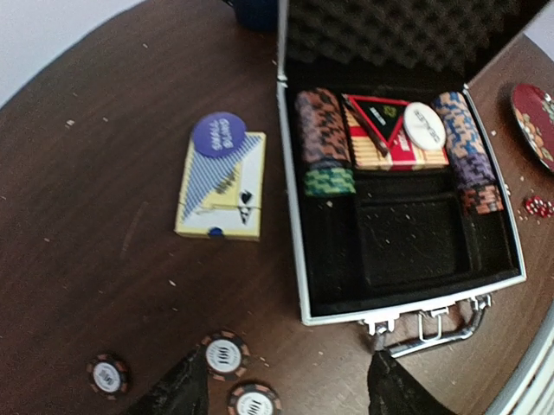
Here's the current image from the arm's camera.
Q: What is the distance between the camera and pixel (x=293, y=142)? Roughly is fine. Say it as you would aloud.
A: twenty-four centimetres
Q: Along the viewing direction, how far away is pixel (x=139, y=292)? Roughly is fine. Say it as you would aloud.
A: twenty-two centimetres
Q: What depth would a depth sensor at the camera report for pixel (x=377, y=150)? Roughly is fine. Say it as you would aloud.
A: twenty-three centimetres
Q: What depth would a depth sensor at the camera report for pixel (x=106, y=204)? Roughly is fine. Say it as you would aloud.
A: twenty-four centimetres
Q: Compute the depth of pixel (x=47, y=187) in camera coordinates. Roughly is fine. Say it as you would aloud.
A: twenty-four centimetres
Q: Can you tell how far pixel (x=491, y=302) is from the camera? Roughly is fine. Say it as you would aloud.
A: twenty-two centimetres
